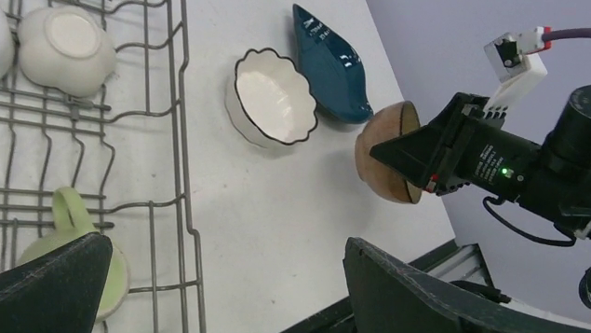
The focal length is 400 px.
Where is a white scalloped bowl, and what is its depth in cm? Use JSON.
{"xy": [269, 101], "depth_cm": 58.1}
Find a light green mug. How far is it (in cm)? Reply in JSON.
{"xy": [69, 212], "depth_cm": 32.1}
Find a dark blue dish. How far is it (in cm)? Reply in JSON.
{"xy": [329, 62], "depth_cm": 66.5}
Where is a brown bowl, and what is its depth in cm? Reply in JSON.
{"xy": [393, 123], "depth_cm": 46.4}
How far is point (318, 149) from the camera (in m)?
0.620
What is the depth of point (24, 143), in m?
0.390
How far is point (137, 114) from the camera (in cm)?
45.3
